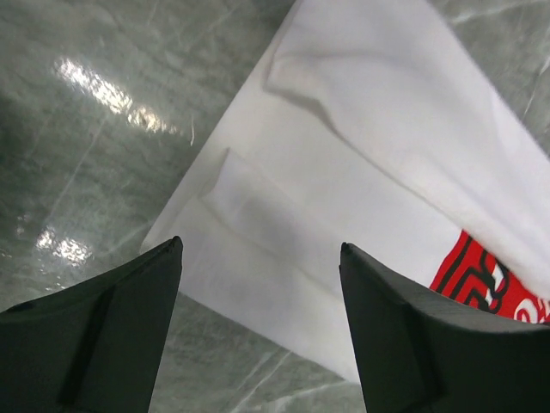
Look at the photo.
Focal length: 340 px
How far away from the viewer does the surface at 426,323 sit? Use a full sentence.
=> From the look of it, the surface at 426,323 is 6.5 centimeters from the camera.
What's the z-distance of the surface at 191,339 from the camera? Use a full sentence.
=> The distance between the lens and the surface at 191,339 is 22.0 centimeters.
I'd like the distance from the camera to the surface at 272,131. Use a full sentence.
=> The surface at 272,131 is at a depth of 21.6 centimeters.
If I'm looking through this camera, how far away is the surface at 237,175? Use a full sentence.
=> The range from the camera to the surface at 237,175 is 21.3 centimeters.
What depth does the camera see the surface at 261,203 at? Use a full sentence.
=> From where the picture was taken, the surface at 261,203 is about 22.1 centimeters away.
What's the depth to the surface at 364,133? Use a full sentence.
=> From the viewpoint of this photo, the surface at 364,133 is 24.0 centimeters away.
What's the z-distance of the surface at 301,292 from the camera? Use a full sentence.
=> The surface at 301,292 is at a depth of 24.3 centimeters.
